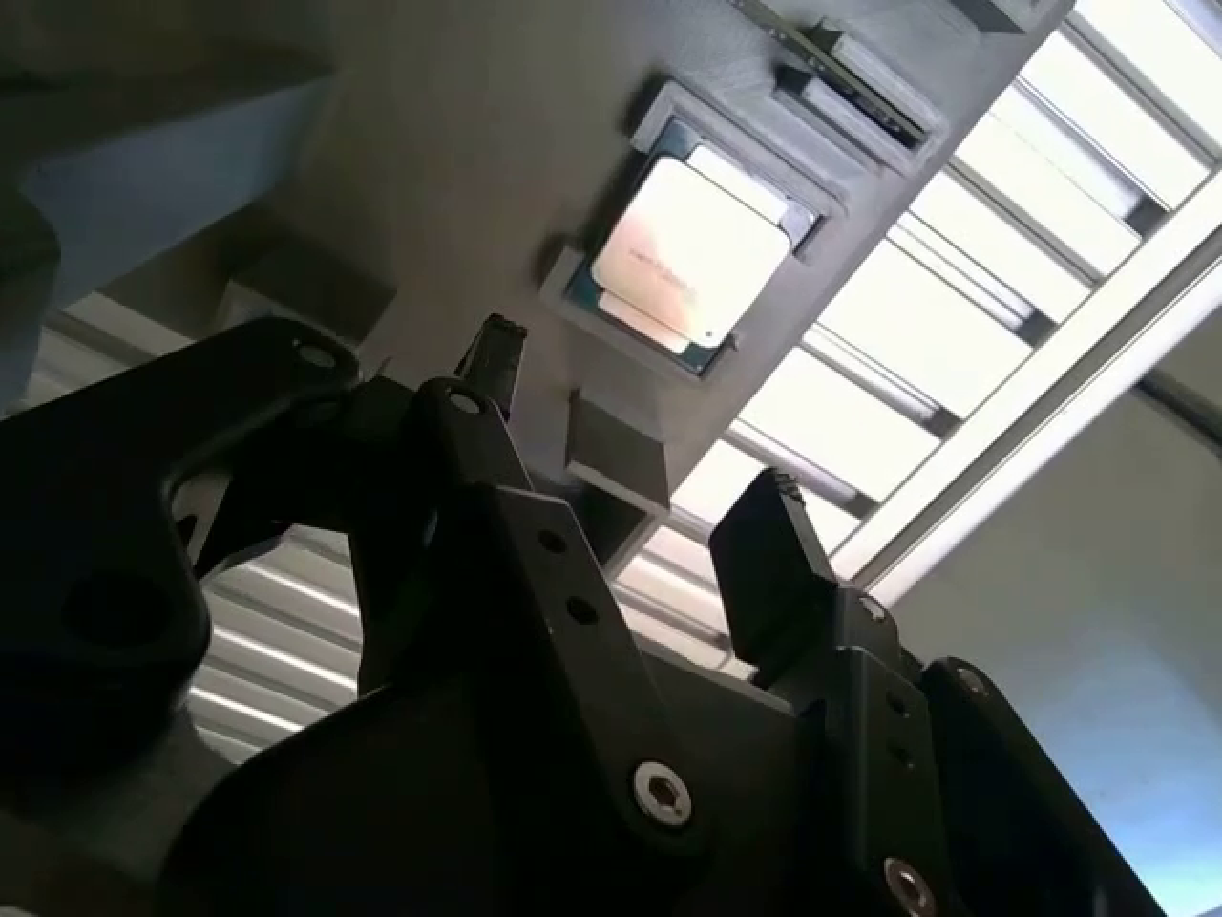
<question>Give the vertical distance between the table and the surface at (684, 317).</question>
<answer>About 1.9 cm</answer>
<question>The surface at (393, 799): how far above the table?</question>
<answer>About 17.3 cm</answer>
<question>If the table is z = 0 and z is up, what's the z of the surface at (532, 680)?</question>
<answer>About 16.3 cm</answer>
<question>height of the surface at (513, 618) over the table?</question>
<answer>About 15.5 cm</answer>
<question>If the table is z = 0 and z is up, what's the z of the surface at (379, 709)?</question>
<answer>About 16.4 cm</answer>
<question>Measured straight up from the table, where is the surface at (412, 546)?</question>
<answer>About 13.7 cm</answer>
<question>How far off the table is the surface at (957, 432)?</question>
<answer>About 0.0 cm</answer>
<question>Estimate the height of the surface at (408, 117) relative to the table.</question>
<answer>About 0.0 cm</answer>
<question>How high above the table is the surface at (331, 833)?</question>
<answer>About 17.8 cm</answer>
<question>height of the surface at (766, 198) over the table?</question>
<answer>About 1.6 cm</answer>
